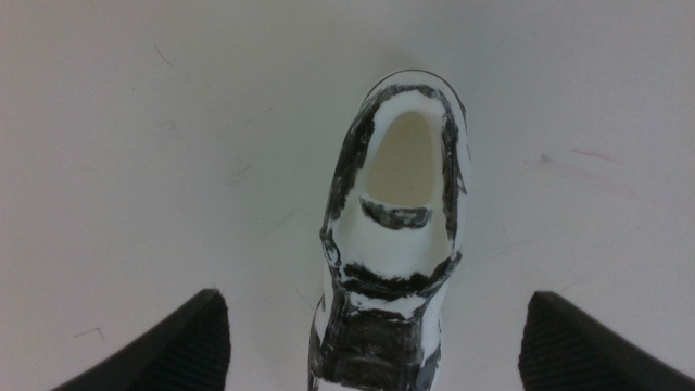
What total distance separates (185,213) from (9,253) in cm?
10.0

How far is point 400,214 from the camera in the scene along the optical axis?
0.167 meters

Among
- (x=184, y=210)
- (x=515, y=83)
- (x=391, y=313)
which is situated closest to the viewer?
(x=391, y=313)

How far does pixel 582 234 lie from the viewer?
0.711 feet

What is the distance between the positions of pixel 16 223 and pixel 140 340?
0.702 ft

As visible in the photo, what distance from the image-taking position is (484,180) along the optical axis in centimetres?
22.1

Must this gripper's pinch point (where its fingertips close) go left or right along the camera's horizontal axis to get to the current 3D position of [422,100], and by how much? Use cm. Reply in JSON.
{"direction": "right", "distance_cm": 2.2}

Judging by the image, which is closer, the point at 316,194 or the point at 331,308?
the point at 331,308

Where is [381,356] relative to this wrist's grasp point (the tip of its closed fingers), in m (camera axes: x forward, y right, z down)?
(0.060, 0.006, 0.027)

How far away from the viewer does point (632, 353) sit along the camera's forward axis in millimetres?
87

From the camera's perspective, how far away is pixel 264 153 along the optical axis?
236mm

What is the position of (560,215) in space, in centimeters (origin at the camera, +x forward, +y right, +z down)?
(21.7, 9.4, 0.9)

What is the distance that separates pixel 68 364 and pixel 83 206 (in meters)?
0.083

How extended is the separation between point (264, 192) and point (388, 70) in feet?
0.269

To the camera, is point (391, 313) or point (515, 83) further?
point (515, 83)

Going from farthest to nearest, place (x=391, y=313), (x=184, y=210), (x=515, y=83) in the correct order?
(x=184, y=210) → (x=515, y=83) → (x=391, y=313)

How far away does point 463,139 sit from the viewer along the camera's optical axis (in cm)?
21.7

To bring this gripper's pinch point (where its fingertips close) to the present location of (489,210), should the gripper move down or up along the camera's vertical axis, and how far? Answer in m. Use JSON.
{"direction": "up", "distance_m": 0.024}

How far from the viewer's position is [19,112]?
251mm

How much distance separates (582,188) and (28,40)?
27.5cm

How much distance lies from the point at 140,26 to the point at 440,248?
179mm

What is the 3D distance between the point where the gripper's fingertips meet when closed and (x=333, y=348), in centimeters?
6.8

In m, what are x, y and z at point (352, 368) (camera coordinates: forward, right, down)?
(0.180, 0.002, 0.064)

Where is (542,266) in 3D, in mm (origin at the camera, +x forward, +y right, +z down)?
(220, 87, 32)

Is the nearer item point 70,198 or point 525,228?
point 525,228

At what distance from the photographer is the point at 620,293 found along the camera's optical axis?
0.216m

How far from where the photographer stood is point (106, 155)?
0.246 meters
